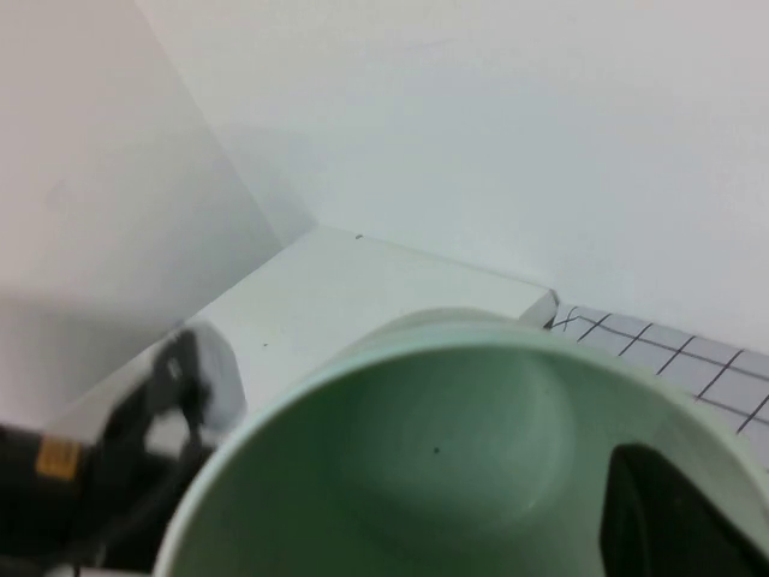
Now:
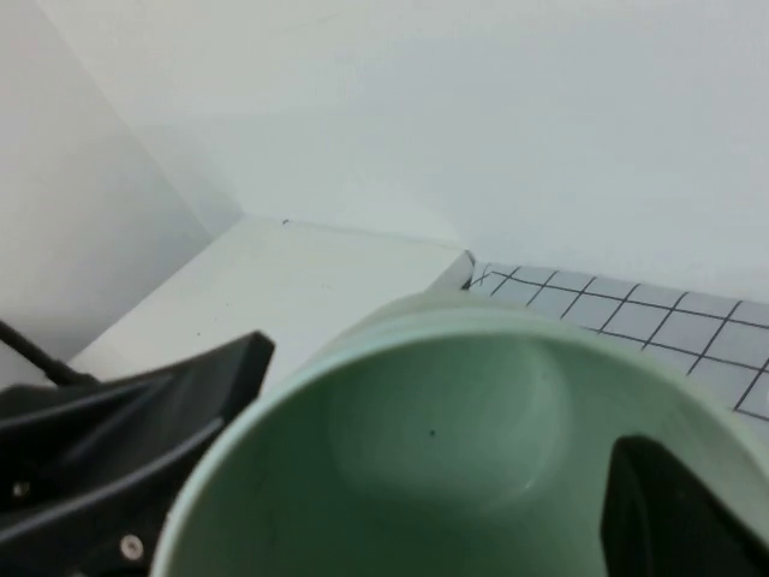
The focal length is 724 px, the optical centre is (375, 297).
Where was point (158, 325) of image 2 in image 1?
[223, 328]
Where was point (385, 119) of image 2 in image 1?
[483, 150]
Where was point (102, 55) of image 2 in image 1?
[195, 56]
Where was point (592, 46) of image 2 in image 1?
[731, 102]
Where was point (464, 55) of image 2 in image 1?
[582, 96]
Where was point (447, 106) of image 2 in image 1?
[554, 144]
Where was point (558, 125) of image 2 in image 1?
[677, 178]
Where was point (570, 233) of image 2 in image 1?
[671, 288]
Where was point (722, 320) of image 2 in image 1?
out of view
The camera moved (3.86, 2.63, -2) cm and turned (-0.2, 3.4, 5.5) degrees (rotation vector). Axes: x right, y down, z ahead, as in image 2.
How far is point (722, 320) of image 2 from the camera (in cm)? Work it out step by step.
Same point in image 1: out of view, so can't triangulate
Depth by eye ≈ 58.1 cm
